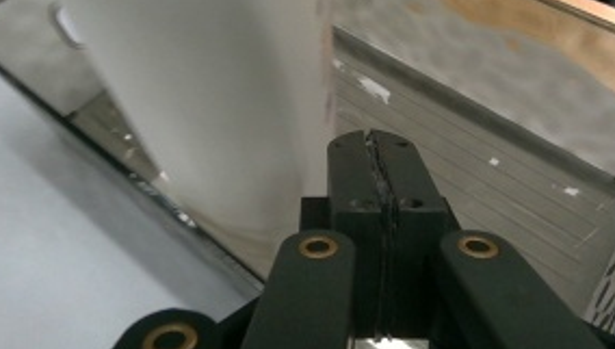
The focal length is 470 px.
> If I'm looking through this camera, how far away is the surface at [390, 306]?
About 82 mm
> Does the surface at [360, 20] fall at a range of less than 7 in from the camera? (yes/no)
No
